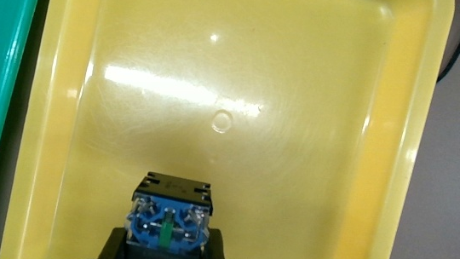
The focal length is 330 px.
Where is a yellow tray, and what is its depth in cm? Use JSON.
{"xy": [256, 60], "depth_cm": 24.8}
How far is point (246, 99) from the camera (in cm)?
24.9
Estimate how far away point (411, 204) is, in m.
0.26
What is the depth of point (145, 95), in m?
0.25
